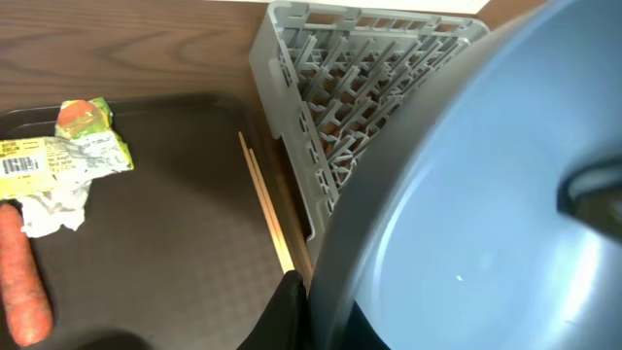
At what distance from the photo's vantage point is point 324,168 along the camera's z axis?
14.70 inches

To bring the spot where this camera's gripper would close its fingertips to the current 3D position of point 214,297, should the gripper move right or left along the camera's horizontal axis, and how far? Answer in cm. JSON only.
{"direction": "left", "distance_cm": 11.3}

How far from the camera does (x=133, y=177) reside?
0.373 metres

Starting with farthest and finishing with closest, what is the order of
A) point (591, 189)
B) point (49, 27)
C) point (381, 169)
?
point (49, 27) > point (591, 189) > point (381, 169)

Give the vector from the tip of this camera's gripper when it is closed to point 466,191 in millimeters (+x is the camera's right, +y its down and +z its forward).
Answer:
(62, -27, 31)

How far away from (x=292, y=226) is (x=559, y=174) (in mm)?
329

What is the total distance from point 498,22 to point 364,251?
978 millimetres

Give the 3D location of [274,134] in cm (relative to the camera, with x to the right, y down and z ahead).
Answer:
(-5.7, -5.9, 46.0)

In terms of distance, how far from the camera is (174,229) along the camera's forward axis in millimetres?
371

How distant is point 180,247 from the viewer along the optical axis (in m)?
0.366

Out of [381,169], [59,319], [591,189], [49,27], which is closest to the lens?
[381,169]

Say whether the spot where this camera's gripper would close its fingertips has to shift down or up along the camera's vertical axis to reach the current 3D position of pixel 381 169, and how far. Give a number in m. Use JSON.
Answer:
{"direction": "up", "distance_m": 0.035}

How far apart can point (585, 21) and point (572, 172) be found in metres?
0.065

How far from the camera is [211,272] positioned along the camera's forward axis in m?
0.370

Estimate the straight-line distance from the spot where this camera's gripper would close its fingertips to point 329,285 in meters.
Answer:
0.023

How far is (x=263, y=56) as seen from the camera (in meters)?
0.460

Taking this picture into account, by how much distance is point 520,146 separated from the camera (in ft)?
0.418

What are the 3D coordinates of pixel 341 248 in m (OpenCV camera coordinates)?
(0.007, 0.018, 0.076)

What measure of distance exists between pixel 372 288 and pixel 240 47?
19.13 inches

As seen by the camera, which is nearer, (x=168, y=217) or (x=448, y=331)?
(x=448, y=331)

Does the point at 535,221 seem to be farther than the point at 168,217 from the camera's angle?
No

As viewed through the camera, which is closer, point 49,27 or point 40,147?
point 40,147

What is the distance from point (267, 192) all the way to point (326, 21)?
29.0 cm

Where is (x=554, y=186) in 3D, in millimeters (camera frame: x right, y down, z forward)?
(107, 5, 139)

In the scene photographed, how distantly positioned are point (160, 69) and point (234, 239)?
261mm

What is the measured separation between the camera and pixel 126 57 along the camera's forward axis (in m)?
0.427

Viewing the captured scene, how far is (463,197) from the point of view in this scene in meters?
0.127
